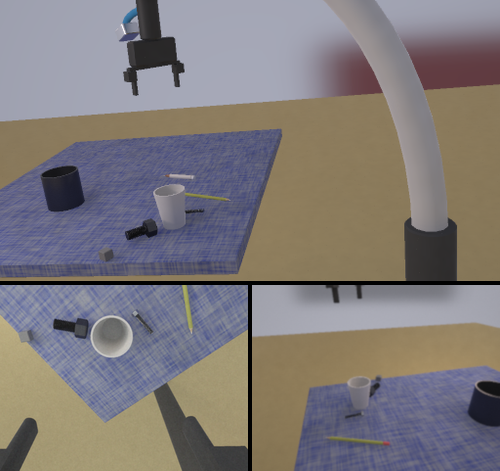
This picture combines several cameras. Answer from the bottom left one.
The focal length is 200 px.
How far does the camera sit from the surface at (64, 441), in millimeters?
1384 mm.

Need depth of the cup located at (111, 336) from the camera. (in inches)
15.1 in.

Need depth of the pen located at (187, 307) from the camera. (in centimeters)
36.5 cm.

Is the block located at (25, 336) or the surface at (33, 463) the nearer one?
The block located at (25, 336).

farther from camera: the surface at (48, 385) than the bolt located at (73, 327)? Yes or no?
Yes.

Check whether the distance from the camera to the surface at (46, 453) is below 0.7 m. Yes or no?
No.

